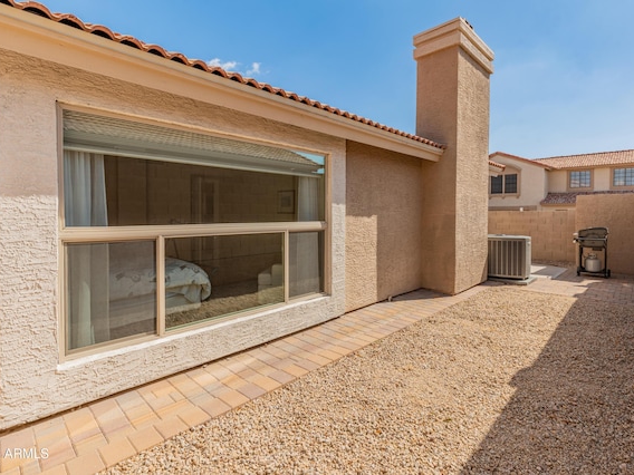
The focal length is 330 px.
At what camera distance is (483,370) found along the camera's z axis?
163 inches

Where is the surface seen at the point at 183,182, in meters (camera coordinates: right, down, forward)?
(-1.87, -0.78, 4.68)

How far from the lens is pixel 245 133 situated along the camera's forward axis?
461 centimetres

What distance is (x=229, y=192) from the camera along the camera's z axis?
4.76 m

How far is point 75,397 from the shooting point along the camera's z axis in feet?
10.9

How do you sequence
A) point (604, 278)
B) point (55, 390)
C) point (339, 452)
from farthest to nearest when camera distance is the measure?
point (604, 278)
point (55, 390)
point (339, 452)

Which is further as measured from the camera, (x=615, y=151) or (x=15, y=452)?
(x=615, y=151)

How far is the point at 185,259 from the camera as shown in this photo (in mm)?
4435

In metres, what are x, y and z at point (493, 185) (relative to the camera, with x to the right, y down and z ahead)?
(15.89, -4.68, 29.06)

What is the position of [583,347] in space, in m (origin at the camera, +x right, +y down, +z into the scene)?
(3.99, 1.64, 4.81)

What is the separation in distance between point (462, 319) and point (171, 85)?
5999mm

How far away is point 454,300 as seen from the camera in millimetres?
7538

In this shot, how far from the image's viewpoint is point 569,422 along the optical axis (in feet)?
9.94

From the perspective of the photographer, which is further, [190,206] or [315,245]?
[315,245]

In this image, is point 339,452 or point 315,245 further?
point 315,245

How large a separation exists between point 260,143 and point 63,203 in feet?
8.35

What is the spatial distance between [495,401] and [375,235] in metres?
4.03

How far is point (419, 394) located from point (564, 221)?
14.3 m

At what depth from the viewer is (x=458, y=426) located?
3.02 meters

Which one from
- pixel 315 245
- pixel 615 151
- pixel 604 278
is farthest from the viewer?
pixel 615 151

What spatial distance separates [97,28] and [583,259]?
15294mm

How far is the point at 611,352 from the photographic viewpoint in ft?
15.0

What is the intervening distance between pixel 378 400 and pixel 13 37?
4.68 metres
